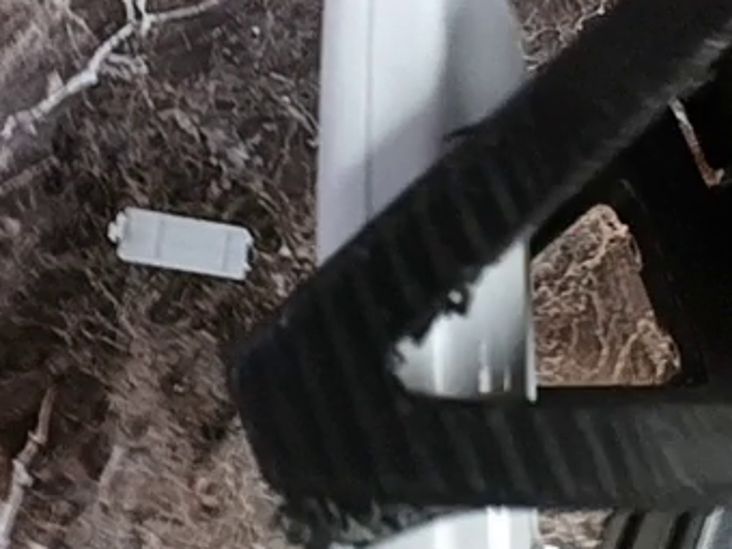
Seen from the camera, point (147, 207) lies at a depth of 317 millimeters.
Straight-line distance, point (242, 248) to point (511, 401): 265 millimeters.
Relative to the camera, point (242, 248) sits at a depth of 322 millimeters.
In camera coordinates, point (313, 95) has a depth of 366 millimeters.
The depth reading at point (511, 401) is 67 millimeters.
